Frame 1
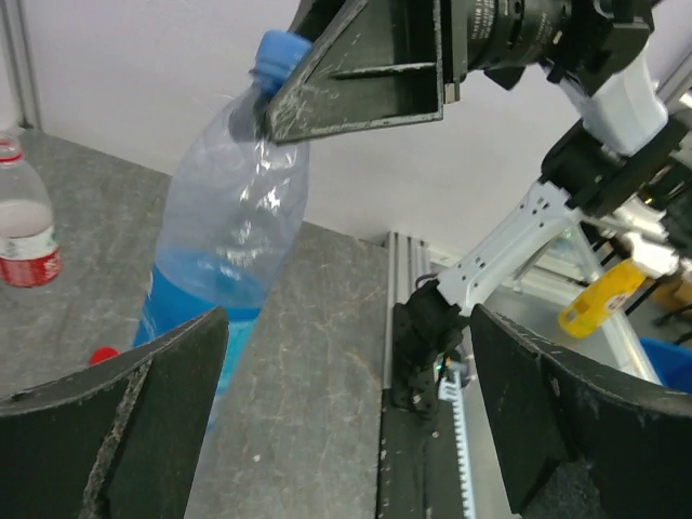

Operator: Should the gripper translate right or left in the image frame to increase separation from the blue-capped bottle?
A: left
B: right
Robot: B
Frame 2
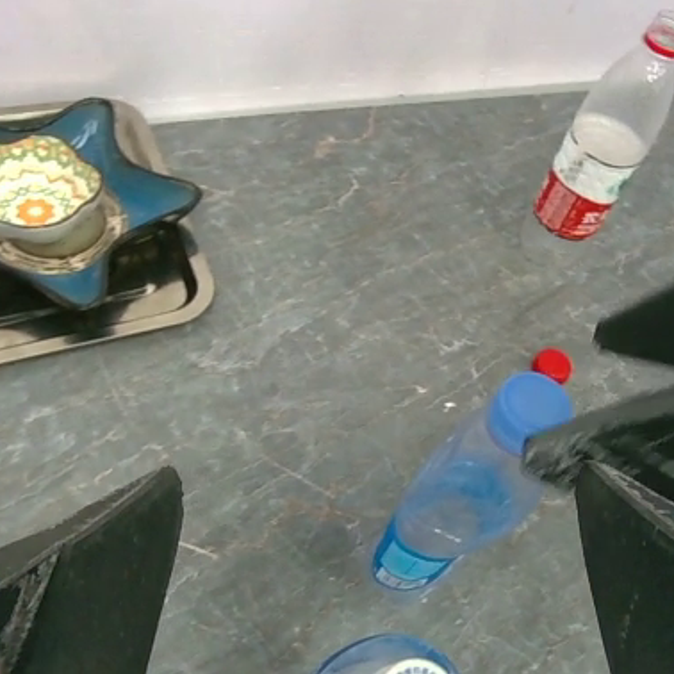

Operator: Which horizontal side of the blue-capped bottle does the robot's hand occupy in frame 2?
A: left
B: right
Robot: A
